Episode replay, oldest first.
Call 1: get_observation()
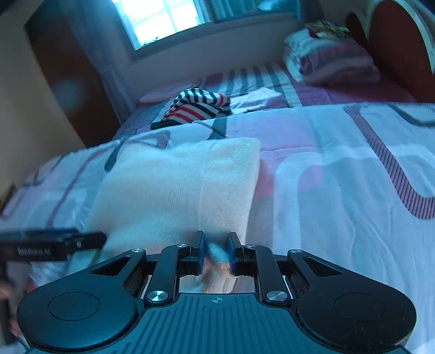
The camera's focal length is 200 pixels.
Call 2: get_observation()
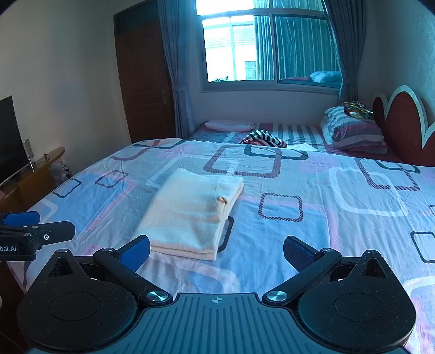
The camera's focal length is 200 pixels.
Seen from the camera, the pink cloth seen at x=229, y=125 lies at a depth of one hundred ninety-eight centimetres.
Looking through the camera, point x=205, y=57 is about one hundred ninety-eight centimetres away.
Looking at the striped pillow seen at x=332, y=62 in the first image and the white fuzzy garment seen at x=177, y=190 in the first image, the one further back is the striped pillow.
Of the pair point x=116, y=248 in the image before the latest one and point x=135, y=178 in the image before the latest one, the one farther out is point x=135, y=178 in the image before the latest one.
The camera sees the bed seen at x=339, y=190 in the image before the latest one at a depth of eighteen centimetres.
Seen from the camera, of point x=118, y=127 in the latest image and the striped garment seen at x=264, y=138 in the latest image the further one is point x=118, y=127 in the latest image.
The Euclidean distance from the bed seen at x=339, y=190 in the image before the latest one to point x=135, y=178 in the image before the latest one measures twenty-two centimetres.
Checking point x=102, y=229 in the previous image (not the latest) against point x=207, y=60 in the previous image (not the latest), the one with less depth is point x=102, y=229 in the previous image (not the latest).
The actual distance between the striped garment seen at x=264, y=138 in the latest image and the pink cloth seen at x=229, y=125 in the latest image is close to eighty-five centimetres.
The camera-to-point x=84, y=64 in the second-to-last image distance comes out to one hundred forty-three centimetres.
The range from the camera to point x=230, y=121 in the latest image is two hundred ten centimetres.
